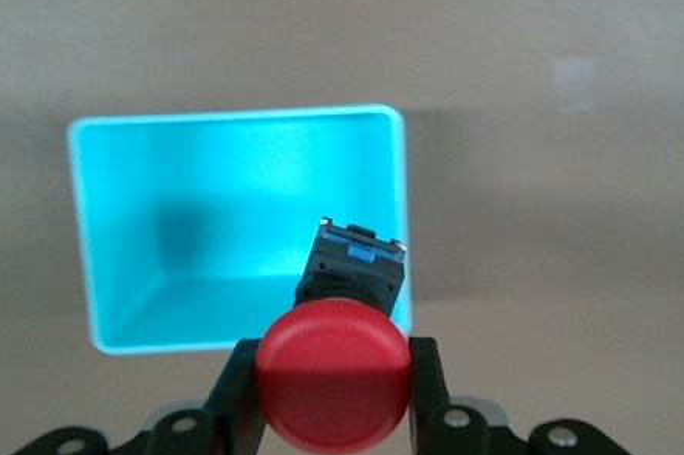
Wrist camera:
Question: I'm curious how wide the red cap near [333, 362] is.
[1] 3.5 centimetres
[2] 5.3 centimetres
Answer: 1

